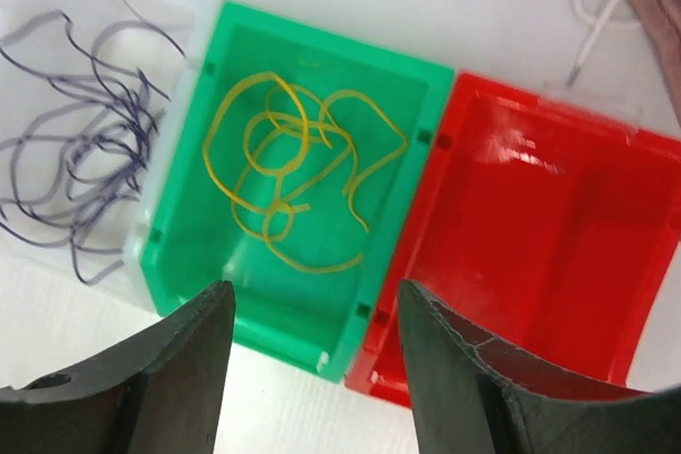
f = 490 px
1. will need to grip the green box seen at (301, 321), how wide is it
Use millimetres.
~118 millimetres
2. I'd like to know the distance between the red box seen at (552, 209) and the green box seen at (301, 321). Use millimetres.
~170 millimetres
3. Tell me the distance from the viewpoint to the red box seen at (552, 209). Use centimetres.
~29.6 centimetres
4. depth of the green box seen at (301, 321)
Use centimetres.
~30.4 centimetres
